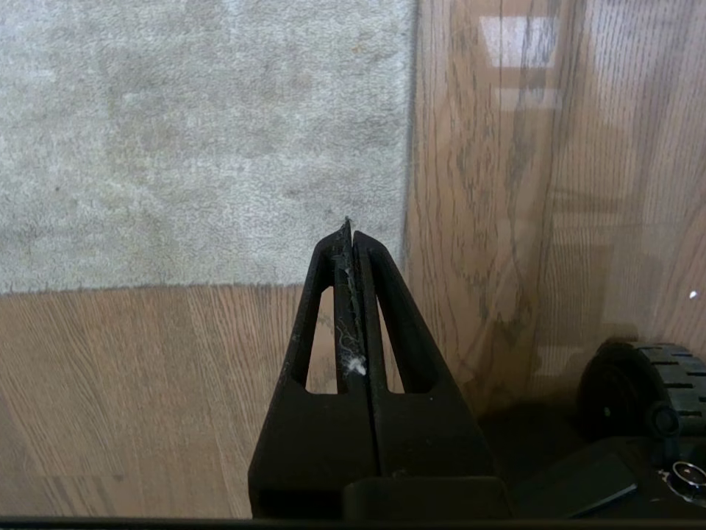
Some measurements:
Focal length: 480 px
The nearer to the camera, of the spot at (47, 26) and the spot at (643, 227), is the spot at (47, 26).
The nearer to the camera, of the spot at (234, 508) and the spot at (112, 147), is the spot at (112, 147).
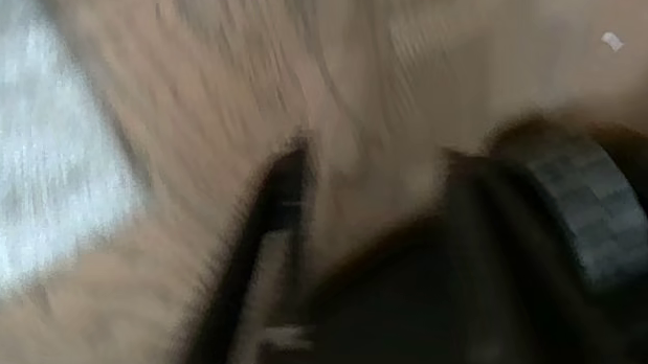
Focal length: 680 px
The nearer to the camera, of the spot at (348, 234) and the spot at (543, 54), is the spot at (543, 54).
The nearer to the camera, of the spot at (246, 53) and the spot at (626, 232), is the spot at (246, 53).
